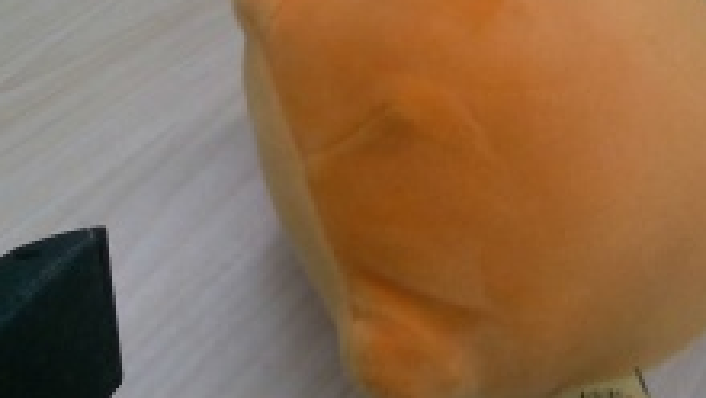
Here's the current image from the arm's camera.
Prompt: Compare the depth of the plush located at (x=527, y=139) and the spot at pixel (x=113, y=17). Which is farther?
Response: spot at pixel (x=113, y=17)

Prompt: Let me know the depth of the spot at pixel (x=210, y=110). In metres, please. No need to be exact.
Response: 0.24

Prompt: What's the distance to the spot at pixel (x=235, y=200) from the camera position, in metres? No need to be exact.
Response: 0.22

